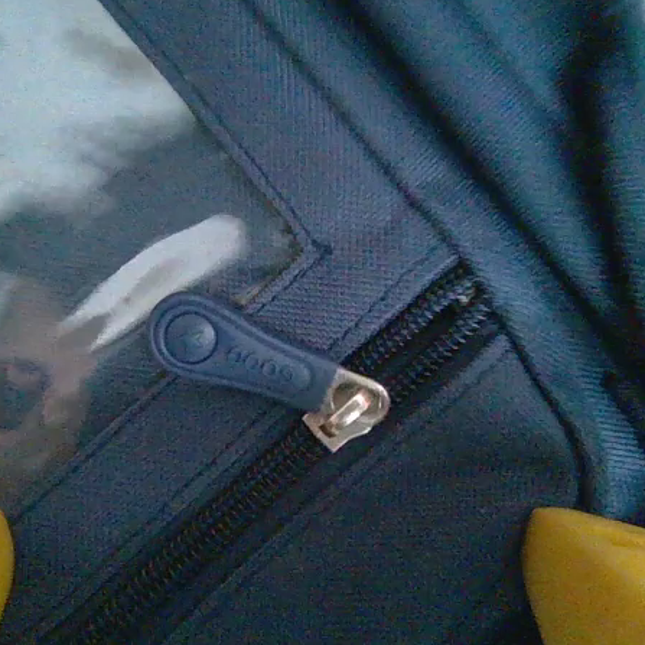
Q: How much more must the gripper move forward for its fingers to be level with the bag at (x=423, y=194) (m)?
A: Approximately 0.027 m
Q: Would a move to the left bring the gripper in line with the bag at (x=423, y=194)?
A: No
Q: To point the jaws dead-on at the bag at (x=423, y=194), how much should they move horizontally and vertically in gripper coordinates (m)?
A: Right 0.026 m, up 0.050 m
